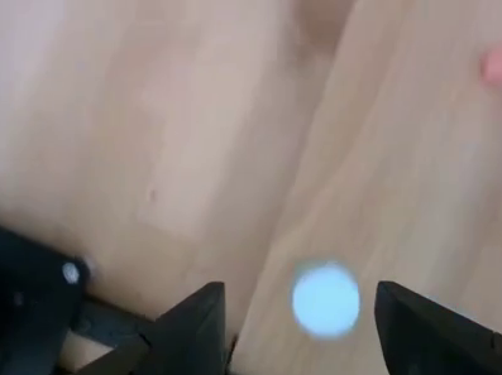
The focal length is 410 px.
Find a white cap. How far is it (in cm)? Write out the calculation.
Pixel: (326, 298)
Opposite edges: (325, 260), (325, 337)
Apparent size = 337 - 260 = 77 px
Physical size: about 4.2 cm
Distance from the camera = focal length * physical size / apparent size = 410 * 4.2 / 77 = 22.4 cm
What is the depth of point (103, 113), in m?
0.268
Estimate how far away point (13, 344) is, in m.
0.249
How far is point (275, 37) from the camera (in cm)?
26.2
